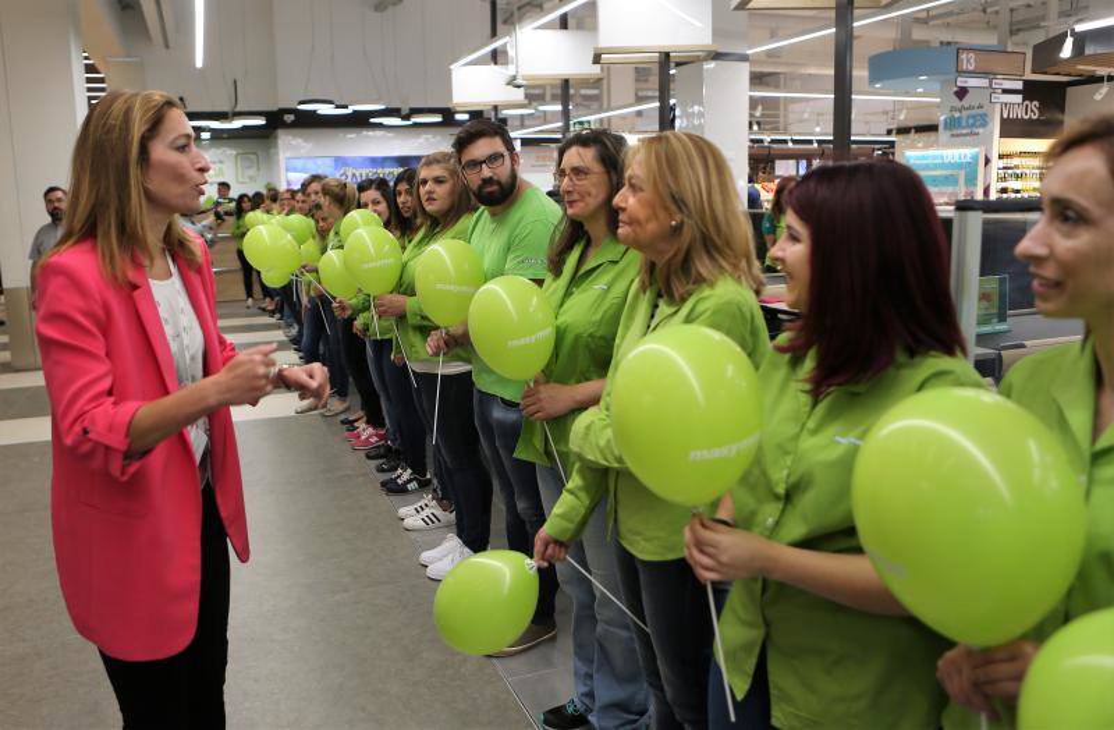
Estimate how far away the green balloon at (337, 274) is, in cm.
457.4
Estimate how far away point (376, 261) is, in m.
3.777
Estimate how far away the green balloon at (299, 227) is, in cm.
635.5
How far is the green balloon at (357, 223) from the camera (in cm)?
441.4
